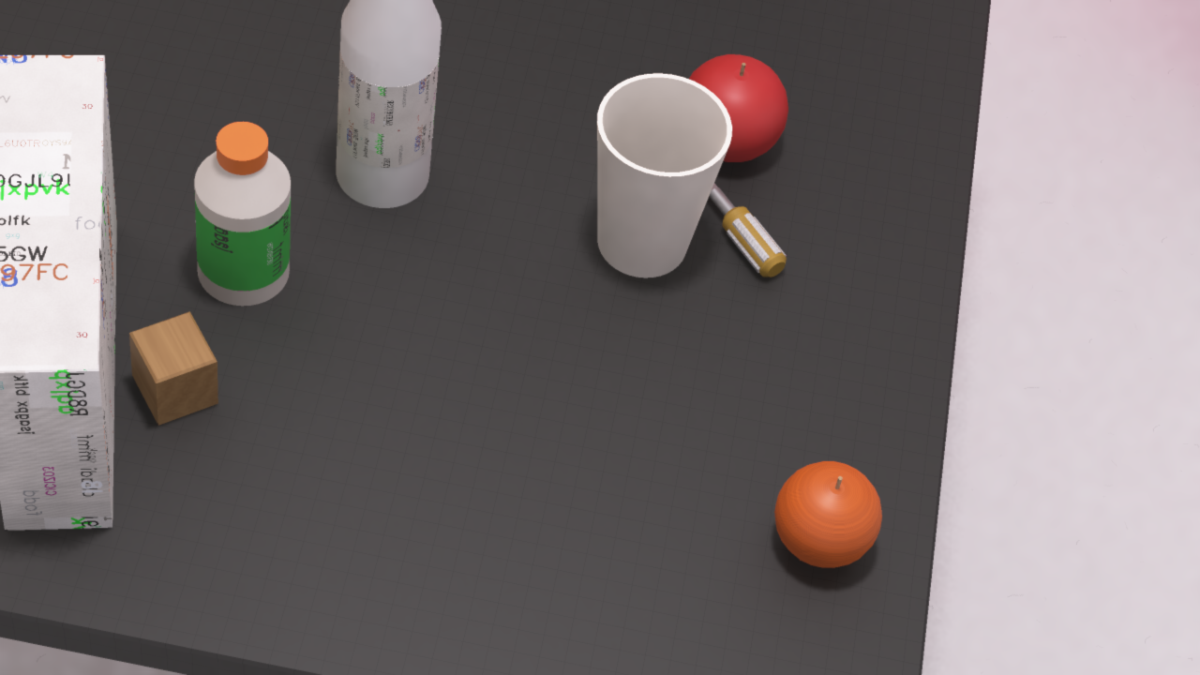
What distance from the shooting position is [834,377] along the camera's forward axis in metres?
1.579

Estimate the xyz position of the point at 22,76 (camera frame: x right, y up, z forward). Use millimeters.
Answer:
(-328, 149, 1449)

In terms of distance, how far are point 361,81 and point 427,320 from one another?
154 mm

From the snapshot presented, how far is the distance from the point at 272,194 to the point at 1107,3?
4.580 feet

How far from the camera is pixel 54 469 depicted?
55.34 inches

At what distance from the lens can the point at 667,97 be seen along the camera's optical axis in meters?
1.569

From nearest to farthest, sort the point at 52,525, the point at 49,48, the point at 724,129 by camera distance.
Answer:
the point at 52,525 → the point at 724,129 → the point at 49,48

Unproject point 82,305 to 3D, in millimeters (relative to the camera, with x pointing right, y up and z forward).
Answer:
(-276, 17, 1359)

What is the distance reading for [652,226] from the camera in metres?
1.558

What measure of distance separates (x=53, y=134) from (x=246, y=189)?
0.120 m

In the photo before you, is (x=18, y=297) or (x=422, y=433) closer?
(x=18, y=297)

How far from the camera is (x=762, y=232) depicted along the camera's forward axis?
5.298 feet

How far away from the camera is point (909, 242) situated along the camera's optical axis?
1650mm

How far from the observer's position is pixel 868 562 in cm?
150.1

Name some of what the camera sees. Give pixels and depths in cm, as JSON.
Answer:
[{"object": "bottle", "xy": [243, 217], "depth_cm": 149.5}, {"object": "box", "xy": [56, 293], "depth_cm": 136.1}]

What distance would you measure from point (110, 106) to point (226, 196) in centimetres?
19.5

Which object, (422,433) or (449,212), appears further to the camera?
(449,212)

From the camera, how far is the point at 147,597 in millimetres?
1436
